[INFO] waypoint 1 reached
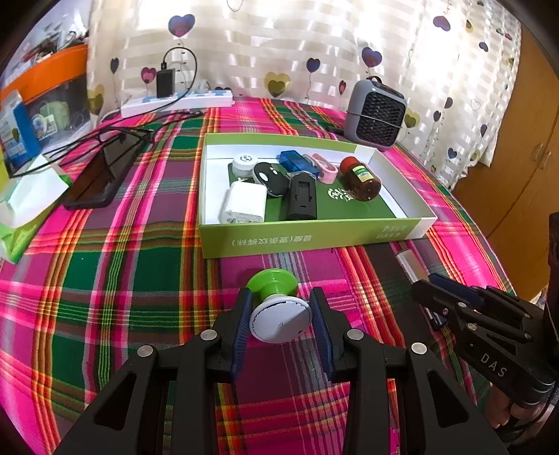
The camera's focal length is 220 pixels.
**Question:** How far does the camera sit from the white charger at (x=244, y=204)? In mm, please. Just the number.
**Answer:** 166

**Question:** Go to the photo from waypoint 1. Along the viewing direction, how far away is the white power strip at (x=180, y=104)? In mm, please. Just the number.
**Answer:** 354

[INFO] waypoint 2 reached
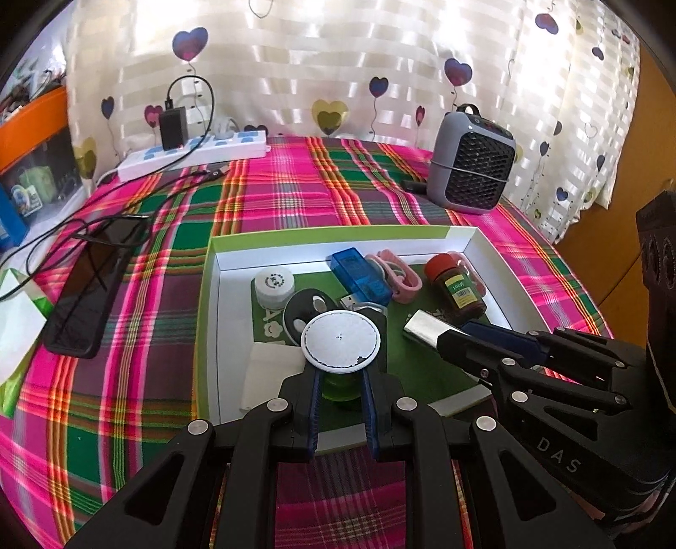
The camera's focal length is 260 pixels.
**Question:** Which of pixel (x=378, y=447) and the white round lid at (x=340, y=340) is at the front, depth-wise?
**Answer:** pixel (x=378, y=447)

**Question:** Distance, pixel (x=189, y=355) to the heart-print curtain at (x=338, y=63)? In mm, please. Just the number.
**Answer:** 482

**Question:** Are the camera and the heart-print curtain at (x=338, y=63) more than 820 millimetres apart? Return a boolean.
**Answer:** false

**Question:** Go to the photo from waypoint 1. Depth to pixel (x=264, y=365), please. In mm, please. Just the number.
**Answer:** 113

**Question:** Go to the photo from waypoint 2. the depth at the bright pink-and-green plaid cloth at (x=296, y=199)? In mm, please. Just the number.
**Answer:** 274

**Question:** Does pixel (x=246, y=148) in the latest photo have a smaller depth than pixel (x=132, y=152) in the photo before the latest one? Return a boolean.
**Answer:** false

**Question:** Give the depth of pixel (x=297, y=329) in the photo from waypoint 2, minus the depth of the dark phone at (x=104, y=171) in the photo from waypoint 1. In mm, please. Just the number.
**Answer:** -42

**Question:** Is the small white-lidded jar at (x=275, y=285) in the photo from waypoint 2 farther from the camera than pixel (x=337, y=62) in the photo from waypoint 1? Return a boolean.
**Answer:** false

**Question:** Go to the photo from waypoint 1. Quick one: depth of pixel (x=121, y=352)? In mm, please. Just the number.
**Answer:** 95

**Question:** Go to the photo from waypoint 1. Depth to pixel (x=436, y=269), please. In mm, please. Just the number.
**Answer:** 194

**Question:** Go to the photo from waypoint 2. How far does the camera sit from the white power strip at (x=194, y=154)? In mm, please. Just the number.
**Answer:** 310

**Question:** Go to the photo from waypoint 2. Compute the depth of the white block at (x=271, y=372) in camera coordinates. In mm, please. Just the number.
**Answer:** 127

